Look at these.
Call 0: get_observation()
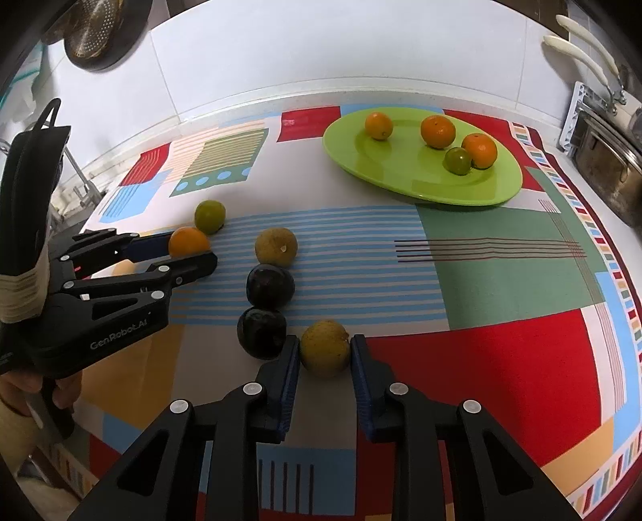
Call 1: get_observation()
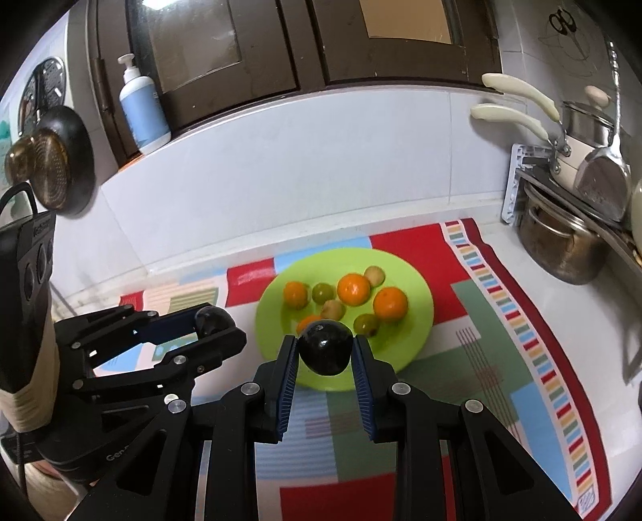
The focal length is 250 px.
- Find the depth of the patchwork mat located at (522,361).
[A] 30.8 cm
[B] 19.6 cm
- B
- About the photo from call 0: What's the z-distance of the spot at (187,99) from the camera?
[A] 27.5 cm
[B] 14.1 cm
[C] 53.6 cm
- A
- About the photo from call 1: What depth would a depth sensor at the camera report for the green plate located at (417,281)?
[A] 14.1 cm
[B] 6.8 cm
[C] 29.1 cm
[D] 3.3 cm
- C
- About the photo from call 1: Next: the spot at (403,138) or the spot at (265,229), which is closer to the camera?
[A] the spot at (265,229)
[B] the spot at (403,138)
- B
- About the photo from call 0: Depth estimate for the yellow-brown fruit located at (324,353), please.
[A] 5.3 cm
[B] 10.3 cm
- B
